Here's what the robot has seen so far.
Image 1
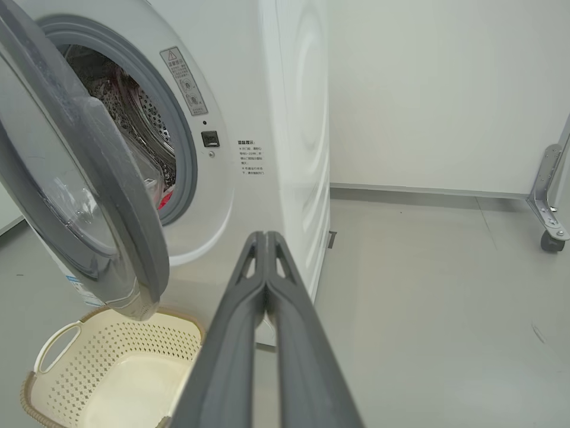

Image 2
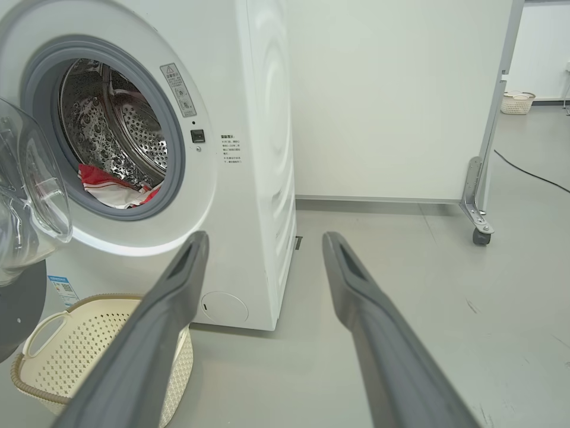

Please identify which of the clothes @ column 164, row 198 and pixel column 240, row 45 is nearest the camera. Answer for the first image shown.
Pixel column 240, row 45
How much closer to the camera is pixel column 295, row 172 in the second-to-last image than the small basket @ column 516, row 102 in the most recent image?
178.2 centimetres
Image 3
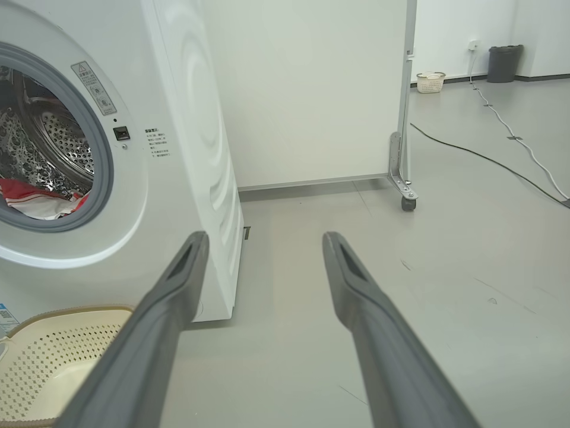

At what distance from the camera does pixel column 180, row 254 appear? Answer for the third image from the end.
47.7 centimetres
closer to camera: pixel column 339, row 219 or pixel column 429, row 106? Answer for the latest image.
Pixel column 339, row 219
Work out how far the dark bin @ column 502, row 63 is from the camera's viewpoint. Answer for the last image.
230.2 centimetres
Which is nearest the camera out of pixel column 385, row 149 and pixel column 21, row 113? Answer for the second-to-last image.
Pixel column 21, row 113
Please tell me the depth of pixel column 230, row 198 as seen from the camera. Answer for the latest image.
74.3 centimetres
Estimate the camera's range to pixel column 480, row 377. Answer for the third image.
49.6 centimetres
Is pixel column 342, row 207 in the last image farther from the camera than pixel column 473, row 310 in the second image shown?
Yes
